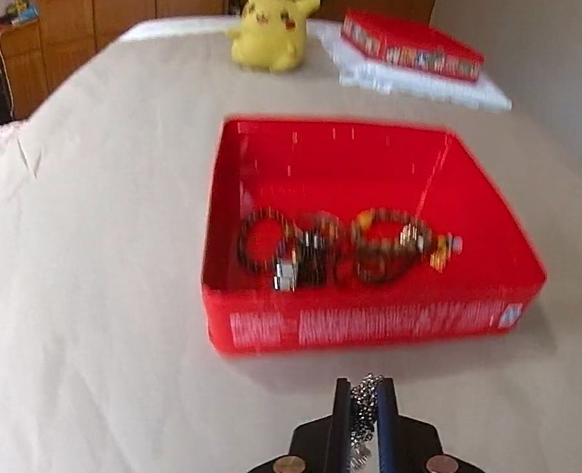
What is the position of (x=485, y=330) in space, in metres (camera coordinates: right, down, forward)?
(0.155, 0.074, 0.278)

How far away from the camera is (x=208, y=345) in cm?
26.8

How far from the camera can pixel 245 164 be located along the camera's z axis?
1.372 ft

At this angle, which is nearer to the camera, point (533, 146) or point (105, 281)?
point (105, 281)

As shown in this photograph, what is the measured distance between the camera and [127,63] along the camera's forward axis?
69.4 centimetres

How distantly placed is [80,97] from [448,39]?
0.771 m

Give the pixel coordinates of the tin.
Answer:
(363, 327)

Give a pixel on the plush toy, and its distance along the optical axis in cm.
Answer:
[271, 26], 58.4 cm

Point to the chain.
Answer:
(363, 410)

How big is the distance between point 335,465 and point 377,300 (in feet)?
0.553

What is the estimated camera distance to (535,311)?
30.2 cm

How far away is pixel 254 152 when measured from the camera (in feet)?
1.355

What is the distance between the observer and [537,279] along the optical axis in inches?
9.98

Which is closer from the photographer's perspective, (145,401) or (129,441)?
(129,441)

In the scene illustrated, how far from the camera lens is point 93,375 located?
24.2 centimetres

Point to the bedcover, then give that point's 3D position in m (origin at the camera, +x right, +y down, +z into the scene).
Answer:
(43,334), at (-0.202, 0.068, 0.262)

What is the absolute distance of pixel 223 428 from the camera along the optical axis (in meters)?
0.223

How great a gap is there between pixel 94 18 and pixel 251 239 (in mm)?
2125

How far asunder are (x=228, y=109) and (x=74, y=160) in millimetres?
221

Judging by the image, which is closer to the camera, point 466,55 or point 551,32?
point 466,55

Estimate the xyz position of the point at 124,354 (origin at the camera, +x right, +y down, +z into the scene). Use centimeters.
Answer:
(-12.3, 8.0, 25.7)
